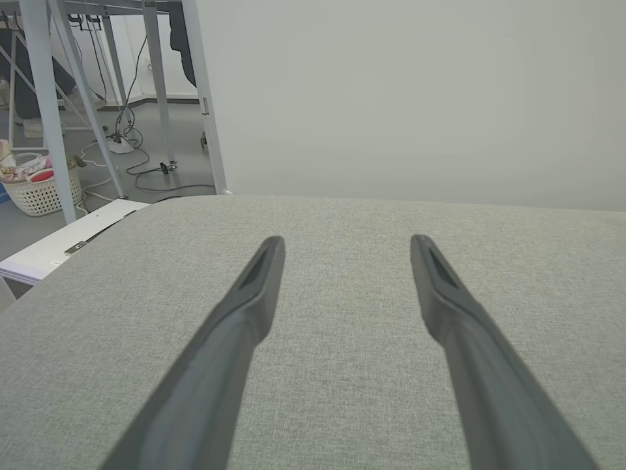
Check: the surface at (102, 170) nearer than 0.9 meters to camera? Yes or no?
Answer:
No
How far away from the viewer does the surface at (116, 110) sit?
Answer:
From the viewpoint of this photo, the surface at (116, 110) is 2.435 meters away.
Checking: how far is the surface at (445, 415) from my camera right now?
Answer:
As far as I can tell, the surface at (445, 415) is 0.202 meters from the camera.
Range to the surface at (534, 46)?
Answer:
Looking through the camera, the surface at (534, 46) is about 0.502 meters away.
